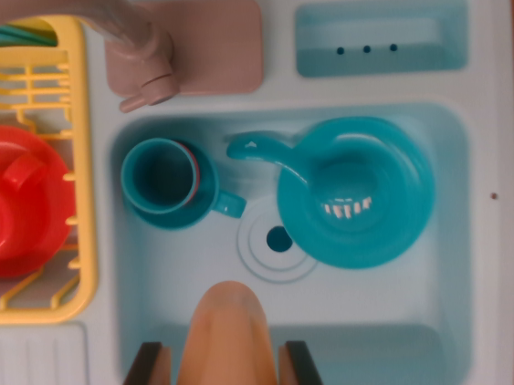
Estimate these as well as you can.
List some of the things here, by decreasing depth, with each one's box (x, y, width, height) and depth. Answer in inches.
1. teal cup: [121, 138, 126, 92]; 14.3 in
2. teal ladle: [226, 133, 163, 99]; 13.4 in

